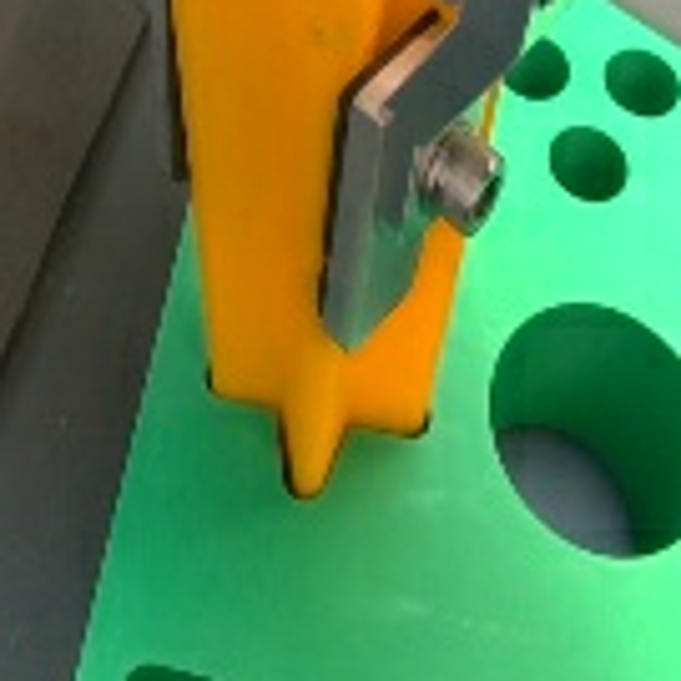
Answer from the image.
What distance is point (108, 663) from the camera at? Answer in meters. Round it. around 0.16 m
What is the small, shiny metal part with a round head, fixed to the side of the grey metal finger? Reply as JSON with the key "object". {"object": "screw"}
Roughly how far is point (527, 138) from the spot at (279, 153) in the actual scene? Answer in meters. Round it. around 0.12 m
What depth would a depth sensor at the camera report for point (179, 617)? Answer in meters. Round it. around 0.17 m
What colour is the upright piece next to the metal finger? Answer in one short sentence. The upright piece is orange.
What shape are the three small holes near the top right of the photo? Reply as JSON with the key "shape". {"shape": "round"}
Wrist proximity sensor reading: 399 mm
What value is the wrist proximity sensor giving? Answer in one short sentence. The wrist proximity sensor reads 399 mm.
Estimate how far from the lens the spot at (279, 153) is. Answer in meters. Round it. around 0.14 m
